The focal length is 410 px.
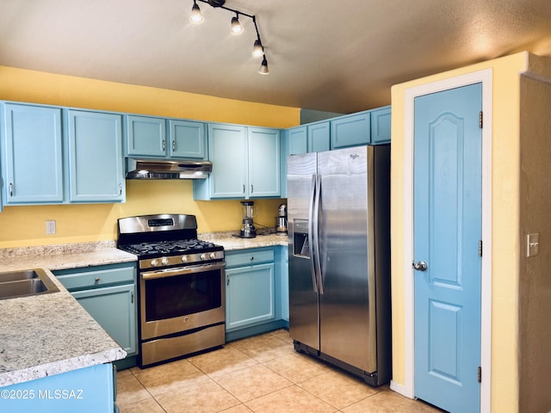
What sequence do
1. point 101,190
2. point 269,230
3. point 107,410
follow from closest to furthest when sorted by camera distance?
point 107,410, point 101,190, point 269,230

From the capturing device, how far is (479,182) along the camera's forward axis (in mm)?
2377

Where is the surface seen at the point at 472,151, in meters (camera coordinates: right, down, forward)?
(1.15, -0.32, 2.41)

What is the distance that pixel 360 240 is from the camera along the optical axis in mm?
2936

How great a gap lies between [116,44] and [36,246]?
1.77m

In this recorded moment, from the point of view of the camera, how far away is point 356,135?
364 cm

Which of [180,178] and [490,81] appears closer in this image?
[490,81]

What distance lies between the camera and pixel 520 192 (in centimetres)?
223

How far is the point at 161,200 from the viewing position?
400 cm

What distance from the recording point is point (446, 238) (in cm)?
255

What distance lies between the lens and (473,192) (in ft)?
7.91

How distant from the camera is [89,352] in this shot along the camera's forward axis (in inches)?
53.8

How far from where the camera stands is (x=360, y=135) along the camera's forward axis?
142 inches

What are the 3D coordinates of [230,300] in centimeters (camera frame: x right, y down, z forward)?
(-42, 87, 381)

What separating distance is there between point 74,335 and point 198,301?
2116mm

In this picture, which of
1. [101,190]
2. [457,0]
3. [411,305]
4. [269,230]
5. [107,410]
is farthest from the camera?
[269,230]

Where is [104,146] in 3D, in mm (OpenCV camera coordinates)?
(-1391, -487, 3369)

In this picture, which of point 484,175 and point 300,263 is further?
point 300,263

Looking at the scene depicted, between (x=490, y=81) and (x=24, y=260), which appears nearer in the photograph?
(x=490, y=81)

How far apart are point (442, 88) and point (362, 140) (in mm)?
1104

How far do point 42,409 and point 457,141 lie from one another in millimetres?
2402

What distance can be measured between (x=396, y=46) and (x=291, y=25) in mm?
850

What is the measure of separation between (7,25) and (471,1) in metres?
2.71
